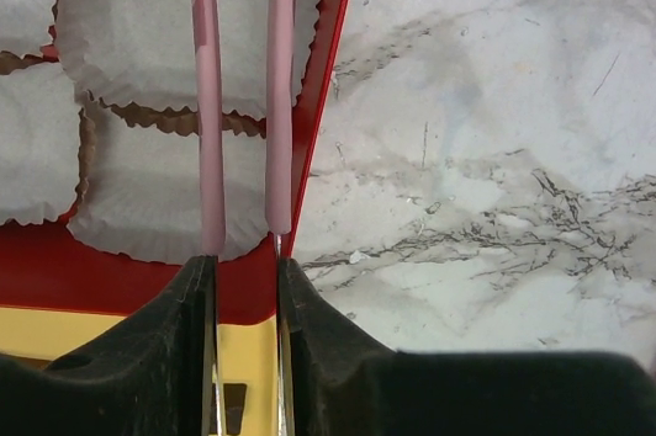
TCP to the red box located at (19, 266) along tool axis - 0.02 m
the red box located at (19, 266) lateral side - Left
